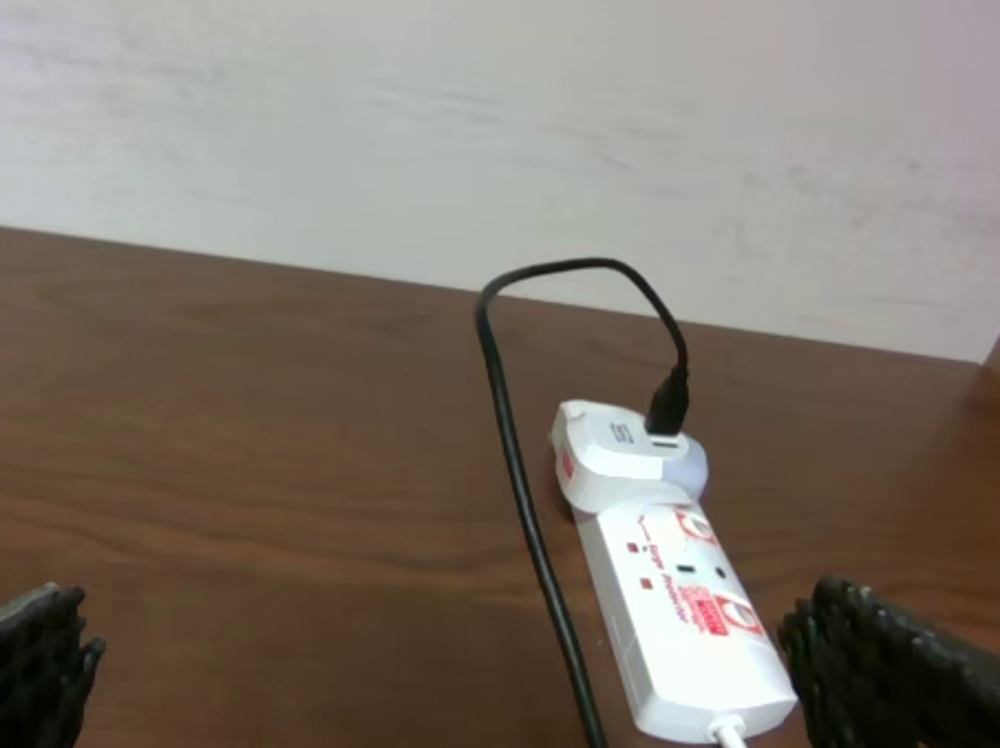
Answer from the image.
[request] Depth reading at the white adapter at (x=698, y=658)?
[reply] around 11.0 in
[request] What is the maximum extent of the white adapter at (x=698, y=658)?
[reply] around 6.3 in
